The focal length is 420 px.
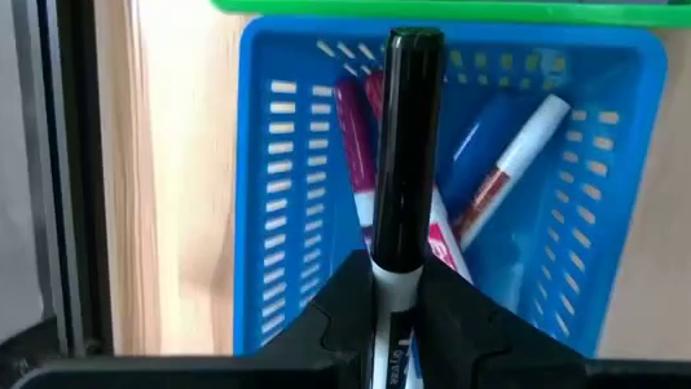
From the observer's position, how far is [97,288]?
9.88 inches

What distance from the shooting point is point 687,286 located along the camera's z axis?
14.5 cm

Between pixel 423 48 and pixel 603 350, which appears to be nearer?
pixel 423 48

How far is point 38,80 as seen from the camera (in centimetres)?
22.3

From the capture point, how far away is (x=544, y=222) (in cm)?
15.4

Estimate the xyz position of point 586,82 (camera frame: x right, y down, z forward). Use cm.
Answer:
(7.3, -3.4, 12.4)

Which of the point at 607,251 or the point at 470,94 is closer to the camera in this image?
the point at 607,251

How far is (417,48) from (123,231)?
22.6 cm

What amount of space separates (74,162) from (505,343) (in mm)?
241

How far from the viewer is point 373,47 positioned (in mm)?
128

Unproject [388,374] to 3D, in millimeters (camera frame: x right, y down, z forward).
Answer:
(9, 39, 89)

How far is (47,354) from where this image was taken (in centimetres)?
26.8

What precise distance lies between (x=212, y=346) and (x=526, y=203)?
18.1 cm

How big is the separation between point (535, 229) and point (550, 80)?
0.06 metres

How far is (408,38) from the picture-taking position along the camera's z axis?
6.7cm

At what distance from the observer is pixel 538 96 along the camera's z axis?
0.14 metres

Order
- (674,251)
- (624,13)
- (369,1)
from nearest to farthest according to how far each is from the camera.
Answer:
(624,13) < (369,1) < (674,251)
